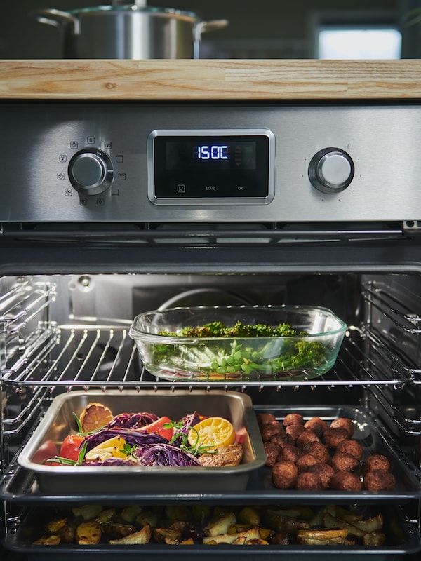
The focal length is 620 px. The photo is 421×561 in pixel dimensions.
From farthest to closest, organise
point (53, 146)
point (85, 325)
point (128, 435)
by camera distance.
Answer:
1. point (85, 325)
2. point (128, 435)
3. point (53, 146)

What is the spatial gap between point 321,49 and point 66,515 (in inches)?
175

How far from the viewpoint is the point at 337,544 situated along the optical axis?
104cm

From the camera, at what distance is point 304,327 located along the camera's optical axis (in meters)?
1.35

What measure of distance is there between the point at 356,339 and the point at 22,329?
0.72 m

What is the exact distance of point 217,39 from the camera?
4578mm

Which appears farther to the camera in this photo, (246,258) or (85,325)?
(85,325)

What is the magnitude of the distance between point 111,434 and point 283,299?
494 millimetres

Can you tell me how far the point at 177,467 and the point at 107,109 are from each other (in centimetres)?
60

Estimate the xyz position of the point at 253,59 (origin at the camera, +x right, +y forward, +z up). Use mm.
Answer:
(63, 907, 323)

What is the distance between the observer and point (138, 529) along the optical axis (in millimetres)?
1096

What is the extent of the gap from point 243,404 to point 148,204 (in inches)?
21.2

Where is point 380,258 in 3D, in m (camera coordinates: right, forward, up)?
(0.27, 0.99, 0.04)

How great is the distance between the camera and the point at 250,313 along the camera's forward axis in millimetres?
1386

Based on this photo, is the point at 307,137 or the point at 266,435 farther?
the point at 266,435

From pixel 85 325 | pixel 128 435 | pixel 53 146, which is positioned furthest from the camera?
pixel 85 325

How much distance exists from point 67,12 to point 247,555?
1.21 m

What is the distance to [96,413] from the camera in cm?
129

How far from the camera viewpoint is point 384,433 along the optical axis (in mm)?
1243

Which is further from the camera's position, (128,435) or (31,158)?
(128,435)

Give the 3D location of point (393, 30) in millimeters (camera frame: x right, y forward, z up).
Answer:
(1377, 4668, 1885)

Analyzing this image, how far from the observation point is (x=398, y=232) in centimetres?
96

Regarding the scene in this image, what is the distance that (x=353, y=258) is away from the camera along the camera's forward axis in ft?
3.25
